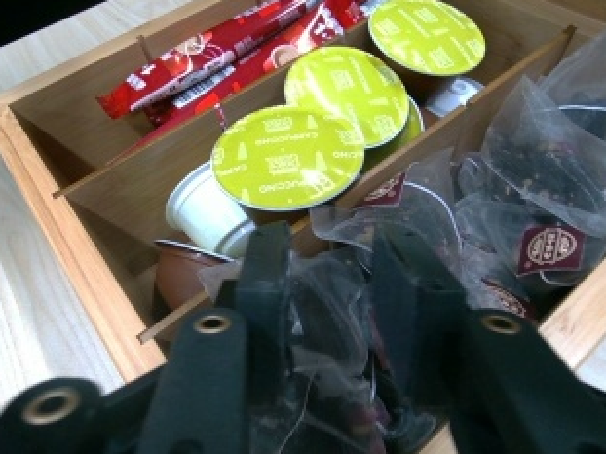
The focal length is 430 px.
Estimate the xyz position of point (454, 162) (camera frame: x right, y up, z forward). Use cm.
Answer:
(6.6, 2.8, 18.6)

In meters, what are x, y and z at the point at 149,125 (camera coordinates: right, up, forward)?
(-0.086, 0.056, 0.234)

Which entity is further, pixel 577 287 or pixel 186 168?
pixel 186 168

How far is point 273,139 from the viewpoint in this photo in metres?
0.150

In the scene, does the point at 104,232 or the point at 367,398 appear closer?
the point at 367,398

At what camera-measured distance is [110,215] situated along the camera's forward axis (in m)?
0.169

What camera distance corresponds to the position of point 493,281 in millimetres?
152

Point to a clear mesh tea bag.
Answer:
[320, 316]

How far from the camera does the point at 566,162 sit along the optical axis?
14.4 cm

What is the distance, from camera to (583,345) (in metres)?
0.109

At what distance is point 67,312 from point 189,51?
0.140 metres

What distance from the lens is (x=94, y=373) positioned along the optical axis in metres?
0.189

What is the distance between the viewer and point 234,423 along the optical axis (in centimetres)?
4.9

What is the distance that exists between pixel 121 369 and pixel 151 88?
0.118 metres

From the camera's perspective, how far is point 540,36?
19.4 centimetres

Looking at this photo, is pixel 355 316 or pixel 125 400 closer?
pixel 125 400

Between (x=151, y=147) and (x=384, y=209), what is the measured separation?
0.092m

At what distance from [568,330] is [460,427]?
6.1 cm
